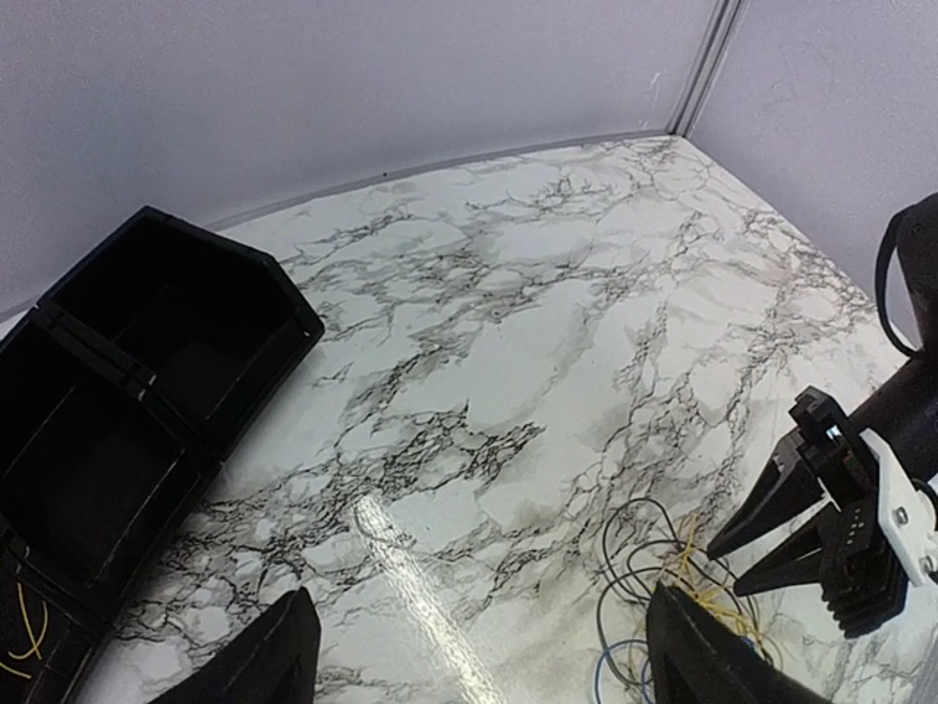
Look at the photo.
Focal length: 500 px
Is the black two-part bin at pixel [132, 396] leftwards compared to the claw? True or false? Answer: True.
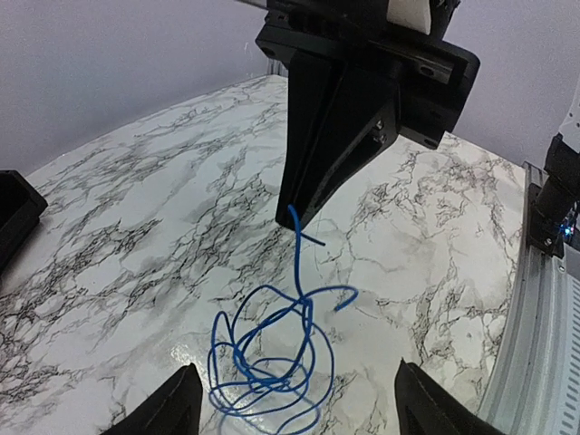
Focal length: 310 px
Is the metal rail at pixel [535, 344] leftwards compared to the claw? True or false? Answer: False.
